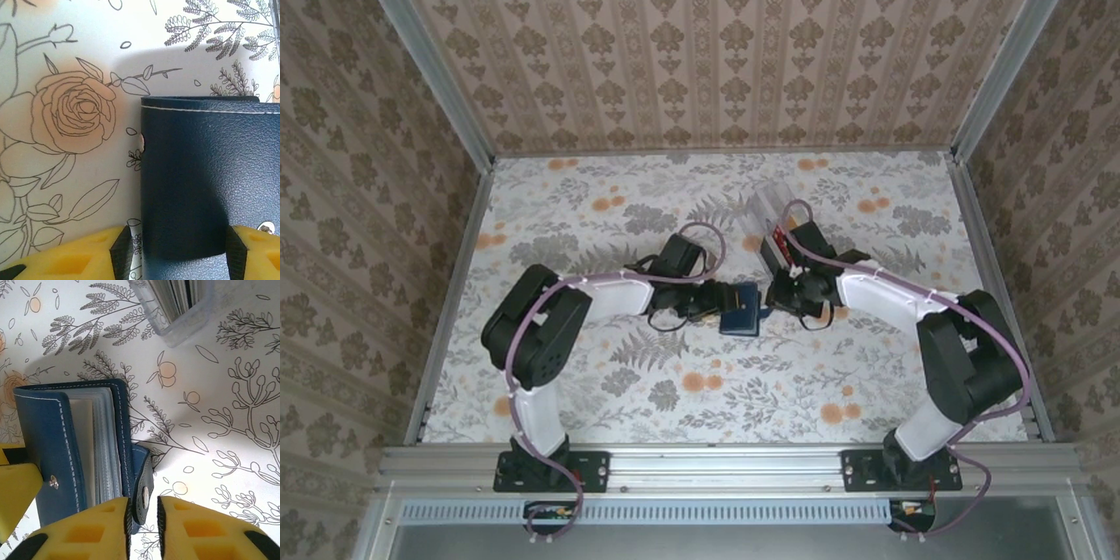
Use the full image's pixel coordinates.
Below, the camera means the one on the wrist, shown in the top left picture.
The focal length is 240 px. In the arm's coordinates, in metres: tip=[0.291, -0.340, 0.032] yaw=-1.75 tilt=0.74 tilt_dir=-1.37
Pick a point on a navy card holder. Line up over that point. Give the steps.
Navy card holder: at (228, 173)
Going straight down, the gripper lands at: (179, 236)
Error right in the picture ≈ 0.013 m
Error up in the picture ≈ 0.026 m
Picture right, in the arm's axes = (cos(yaw), sin(yaw)) = (cos(-1.75), sin(-1.75)) = (-0.178, -0.984)
Picture up, in the arm's axes = (-sin(yaw), cos(yaw)) = (0.984, -0.178)
Move = error right × picture right + error up × picture up = 0.013 × (-0.178, -0.984) + 0.026 × (0.984, -0.178) = (0.023, -0.017) m
Goal = tip + move = (0.291, -0.340) + (0.023, -0.017) = (0.314, -0.357) m
Distance to move = √(0.023² + (-0.017)²) = 0.029 m
Lined up already (within 0.02 m)? 0.029 ≥ 0.02, so no
